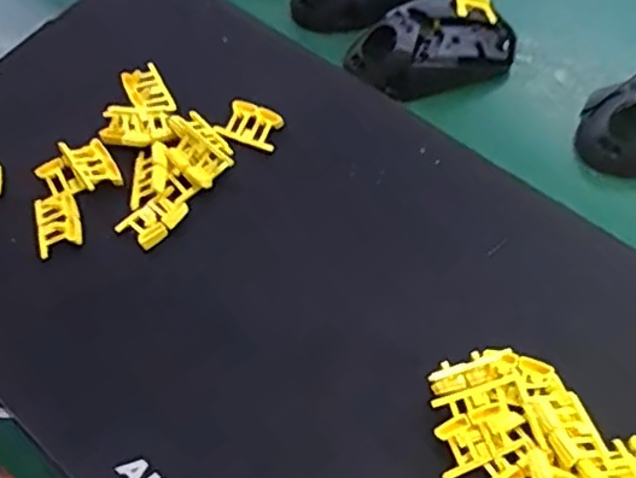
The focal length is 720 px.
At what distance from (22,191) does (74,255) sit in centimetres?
6.0

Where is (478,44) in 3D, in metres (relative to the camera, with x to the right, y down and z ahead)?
(0.109, -0.133, 0.499)

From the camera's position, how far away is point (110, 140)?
0.483 meters

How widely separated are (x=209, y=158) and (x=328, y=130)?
0.084m

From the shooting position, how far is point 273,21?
554 mm

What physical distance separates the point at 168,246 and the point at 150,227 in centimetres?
1.6

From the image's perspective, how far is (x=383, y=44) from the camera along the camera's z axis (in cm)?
49.9

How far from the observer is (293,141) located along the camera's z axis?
18.98 inches

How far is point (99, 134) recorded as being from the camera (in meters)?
0.479

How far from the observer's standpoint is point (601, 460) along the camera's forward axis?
348 millimetres

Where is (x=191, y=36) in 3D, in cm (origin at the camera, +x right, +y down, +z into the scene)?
(-9.2, -14.6, 52.8)

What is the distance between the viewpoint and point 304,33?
0.550 metres

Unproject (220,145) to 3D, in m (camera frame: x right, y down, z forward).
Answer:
(-0.064, -0.061, 0.473)

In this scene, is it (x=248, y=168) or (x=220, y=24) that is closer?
(x=248, y=168)

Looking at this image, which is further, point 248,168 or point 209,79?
point 209,79

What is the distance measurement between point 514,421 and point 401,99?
0.236m

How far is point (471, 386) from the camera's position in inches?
14.74

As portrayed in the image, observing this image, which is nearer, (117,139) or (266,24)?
(117,139)

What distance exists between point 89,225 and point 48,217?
27 millimetres

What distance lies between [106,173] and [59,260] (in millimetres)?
63

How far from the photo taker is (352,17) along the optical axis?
0.543 metres
